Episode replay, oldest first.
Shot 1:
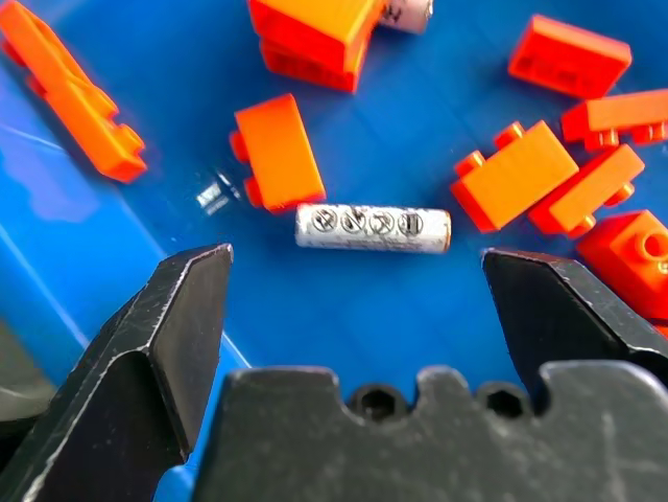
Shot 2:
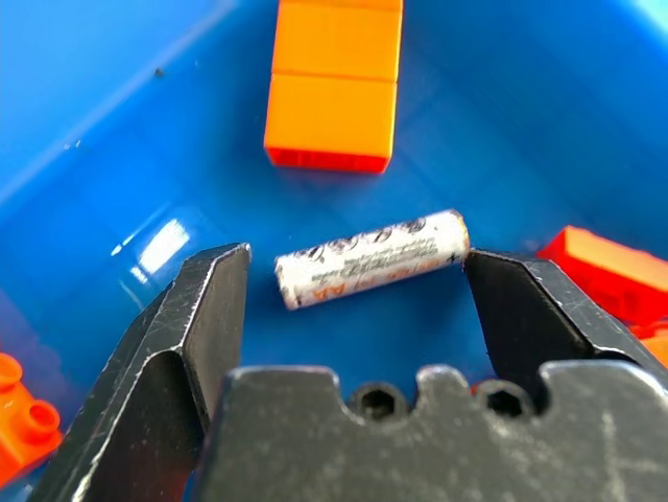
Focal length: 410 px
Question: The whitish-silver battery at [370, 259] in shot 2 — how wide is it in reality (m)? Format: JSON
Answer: {"answer_m": 0.014}

